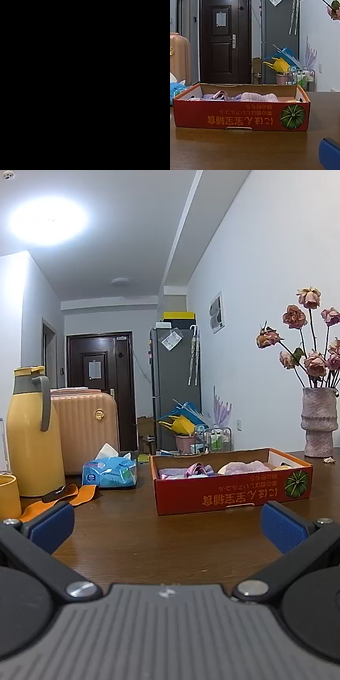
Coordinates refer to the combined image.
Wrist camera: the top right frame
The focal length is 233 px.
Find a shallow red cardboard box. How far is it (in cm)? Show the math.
Pixel: (241, 117)
Edges: (173, 106), (310, 108)
Span in the image = √((310 - 173)² + (108 - 106)²) = 137 px
Physical span ≈ 32.5 cm
Distance from the camera = focal length · physical span / span in the image = 233 · 32.5 / 137 = 55.3 cm
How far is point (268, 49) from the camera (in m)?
3.398
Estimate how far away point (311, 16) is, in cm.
248.9
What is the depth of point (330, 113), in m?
0.657
